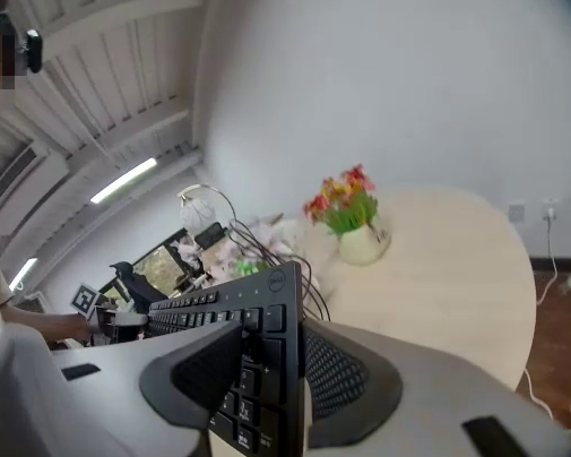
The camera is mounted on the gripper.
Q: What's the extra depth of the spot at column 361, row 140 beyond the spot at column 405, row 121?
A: About 27.7 cm.
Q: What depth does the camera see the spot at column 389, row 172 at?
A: About 105.5 cm.
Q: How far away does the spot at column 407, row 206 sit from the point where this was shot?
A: About 47.8 cm.
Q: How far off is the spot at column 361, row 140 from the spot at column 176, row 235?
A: About 391.1 cm.
